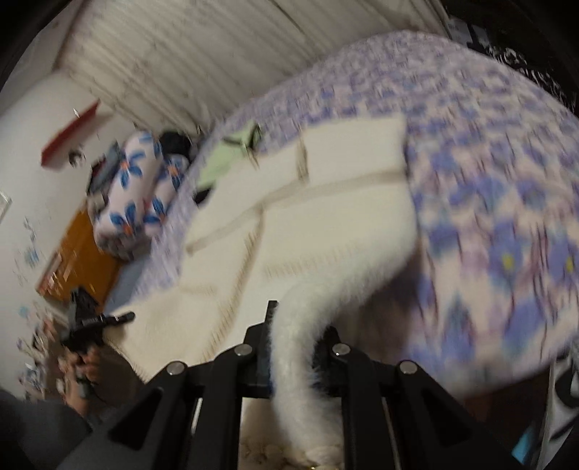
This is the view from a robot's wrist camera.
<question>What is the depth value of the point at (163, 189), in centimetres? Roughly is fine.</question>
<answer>Roughly 100 cm.</answer>
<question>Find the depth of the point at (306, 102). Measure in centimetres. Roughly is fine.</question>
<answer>Roughly 65 cm.</answer>
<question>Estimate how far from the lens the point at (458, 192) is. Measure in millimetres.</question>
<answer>Roughly 205 mm.</answer>
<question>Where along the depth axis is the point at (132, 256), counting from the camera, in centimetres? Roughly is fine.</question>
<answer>Roughly 111 cm.</answer>
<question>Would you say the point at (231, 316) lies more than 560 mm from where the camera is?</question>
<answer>Nope.</answer>
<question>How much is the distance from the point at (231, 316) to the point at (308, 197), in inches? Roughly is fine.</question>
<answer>Roughly 9 in.</answer>
